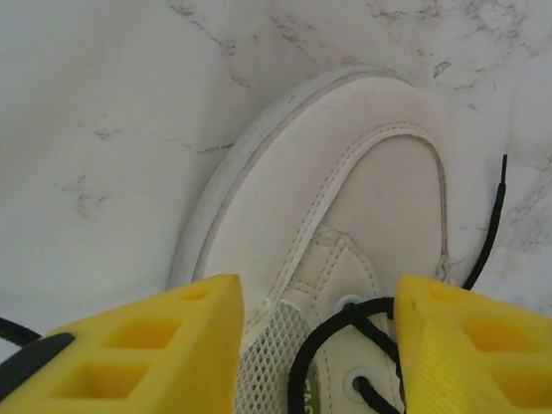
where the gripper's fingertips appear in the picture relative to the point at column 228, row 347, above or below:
above
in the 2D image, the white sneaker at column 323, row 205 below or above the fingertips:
above
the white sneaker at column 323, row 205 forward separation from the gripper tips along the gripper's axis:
1.8 centimeters
